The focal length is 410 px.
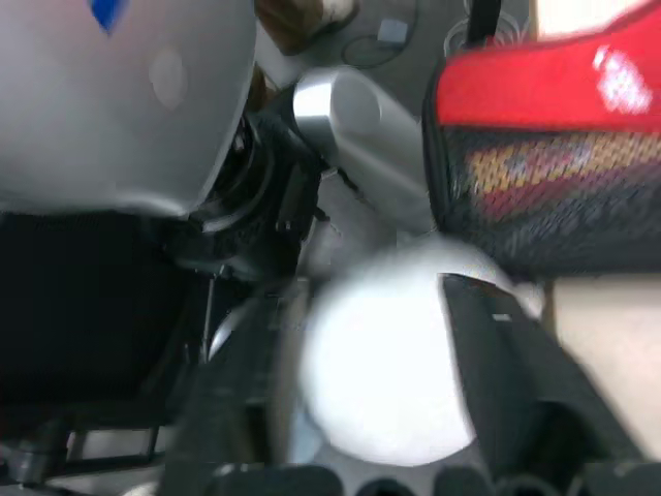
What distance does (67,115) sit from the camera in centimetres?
11.7

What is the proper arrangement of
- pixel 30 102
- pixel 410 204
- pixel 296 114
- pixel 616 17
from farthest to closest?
pixel 410 204 → pixel 296 114 → pixel 616 17 → pixel 30 102

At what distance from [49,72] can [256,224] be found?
14.1 cm

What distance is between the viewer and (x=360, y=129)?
1.228 feet

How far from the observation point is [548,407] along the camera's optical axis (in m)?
0.060

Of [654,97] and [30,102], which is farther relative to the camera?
[654,97]

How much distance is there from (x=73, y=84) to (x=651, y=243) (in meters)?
0.223

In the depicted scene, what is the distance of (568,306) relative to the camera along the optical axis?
0.609 ft

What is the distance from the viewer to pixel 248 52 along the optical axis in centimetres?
18.1

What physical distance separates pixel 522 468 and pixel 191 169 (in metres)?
0.146

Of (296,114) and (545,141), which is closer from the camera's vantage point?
(545,141)

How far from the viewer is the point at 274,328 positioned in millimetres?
73

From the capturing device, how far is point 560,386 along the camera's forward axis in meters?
0.062

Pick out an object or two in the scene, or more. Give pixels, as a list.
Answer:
- blurred whitish wrapper [387,363]

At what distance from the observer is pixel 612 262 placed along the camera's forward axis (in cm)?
17.5

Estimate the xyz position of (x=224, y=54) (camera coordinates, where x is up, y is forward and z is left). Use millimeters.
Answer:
(79, 164, 41)

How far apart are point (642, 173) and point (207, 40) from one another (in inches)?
7.65

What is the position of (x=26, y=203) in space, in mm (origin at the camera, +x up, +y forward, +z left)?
(15, 134, 100)
